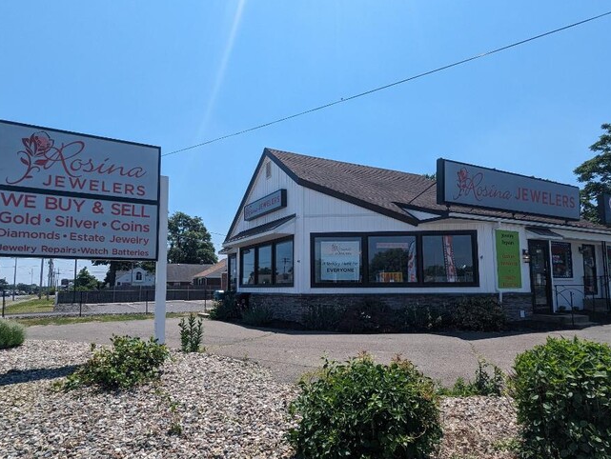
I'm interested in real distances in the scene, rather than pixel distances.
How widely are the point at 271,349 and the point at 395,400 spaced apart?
5.52m

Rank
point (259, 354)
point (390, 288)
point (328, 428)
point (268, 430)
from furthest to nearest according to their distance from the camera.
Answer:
1. point (390, 288)
2. point (259, 354)
3. point (268, 430)
4. point (328, 428)

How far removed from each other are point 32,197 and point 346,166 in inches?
576

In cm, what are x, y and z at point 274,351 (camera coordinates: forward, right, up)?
(797, -58, -236)

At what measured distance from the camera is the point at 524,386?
11.6 ft

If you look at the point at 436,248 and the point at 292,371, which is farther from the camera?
the point at 436,248

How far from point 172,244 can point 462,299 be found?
71.5 meters

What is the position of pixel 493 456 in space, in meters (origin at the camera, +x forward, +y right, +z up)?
(3.46, 1.59, -1.92)

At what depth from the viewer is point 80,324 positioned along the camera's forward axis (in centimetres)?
1487

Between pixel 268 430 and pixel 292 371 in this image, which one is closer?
pixel 268 430

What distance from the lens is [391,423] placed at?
3.05m

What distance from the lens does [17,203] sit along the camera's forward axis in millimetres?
6501

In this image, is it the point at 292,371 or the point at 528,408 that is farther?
the point at 292,371

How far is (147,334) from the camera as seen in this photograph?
11.4m

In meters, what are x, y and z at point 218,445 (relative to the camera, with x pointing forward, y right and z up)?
(3.59, -0.75, -1.88)

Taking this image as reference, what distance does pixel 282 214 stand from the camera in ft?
51.7

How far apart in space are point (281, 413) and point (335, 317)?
848 centimetres

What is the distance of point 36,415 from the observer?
413 centimetres

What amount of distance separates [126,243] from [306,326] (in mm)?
6888

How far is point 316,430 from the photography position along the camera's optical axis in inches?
125

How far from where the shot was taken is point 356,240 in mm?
13460

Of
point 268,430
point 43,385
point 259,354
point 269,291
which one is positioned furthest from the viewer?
point 269,291

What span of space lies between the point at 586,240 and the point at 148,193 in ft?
53.4
